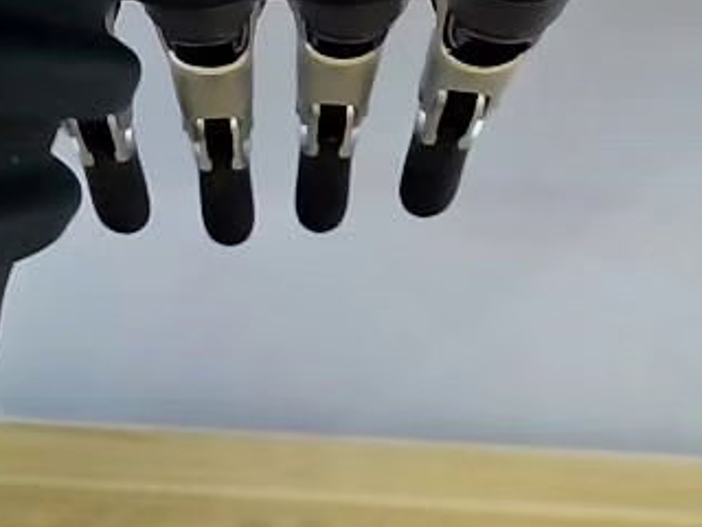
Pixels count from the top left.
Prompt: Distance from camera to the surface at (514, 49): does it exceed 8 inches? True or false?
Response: False

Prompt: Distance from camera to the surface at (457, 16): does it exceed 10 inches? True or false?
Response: False

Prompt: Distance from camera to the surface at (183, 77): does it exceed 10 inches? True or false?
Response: False

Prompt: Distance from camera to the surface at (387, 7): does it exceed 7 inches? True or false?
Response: False

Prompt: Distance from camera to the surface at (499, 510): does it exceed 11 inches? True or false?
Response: False

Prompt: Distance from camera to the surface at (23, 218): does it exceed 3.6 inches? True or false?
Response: False

